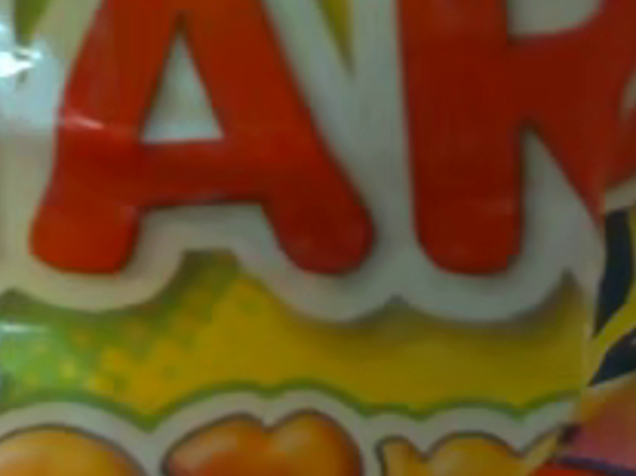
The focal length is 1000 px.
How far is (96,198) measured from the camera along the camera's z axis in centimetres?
6.8

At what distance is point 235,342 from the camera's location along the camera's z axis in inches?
2.89

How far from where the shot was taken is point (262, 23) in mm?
64

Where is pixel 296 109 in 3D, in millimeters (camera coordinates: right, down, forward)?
(-1, -9, 66)

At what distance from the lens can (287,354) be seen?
7.4cm

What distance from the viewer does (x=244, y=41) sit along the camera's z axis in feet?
0.211

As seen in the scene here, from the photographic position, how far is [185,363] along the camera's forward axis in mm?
74

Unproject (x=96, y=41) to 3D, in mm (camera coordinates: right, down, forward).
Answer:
(-15, -13, 65)

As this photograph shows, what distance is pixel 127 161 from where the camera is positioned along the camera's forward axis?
0.067 metres

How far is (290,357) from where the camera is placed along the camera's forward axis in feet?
0.243

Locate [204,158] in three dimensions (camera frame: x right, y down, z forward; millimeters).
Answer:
(-8, -5, 67)

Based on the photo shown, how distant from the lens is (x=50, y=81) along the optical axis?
6.5cm
